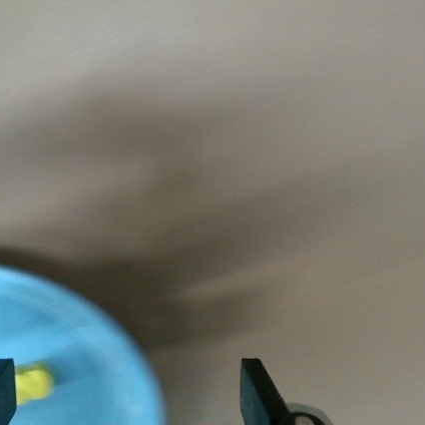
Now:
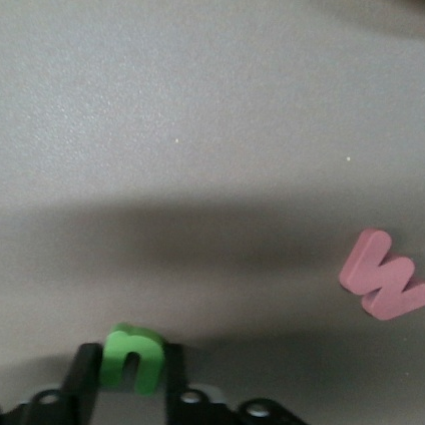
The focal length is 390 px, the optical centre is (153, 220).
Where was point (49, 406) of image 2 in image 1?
on the gripper
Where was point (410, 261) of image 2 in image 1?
out of view
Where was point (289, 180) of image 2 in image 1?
out of view
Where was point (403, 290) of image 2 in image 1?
out of view
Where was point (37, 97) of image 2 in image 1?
out of view
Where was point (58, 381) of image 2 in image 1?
on the gripper
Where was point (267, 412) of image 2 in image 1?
on the gripper
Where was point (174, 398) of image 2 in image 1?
on the gripper
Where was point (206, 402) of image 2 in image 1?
on the gripper
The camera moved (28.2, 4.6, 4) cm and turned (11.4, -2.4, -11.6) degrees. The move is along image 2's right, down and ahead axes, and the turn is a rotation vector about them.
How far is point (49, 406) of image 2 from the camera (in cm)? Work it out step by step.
In image 1: it moves with the camera, so can't triangulate
Depth ~ 11.3 cm
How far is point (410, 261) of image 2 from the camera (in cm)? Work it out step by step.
In image 1: out of view, so can't triangulate
Depth ~ 14.7 cm
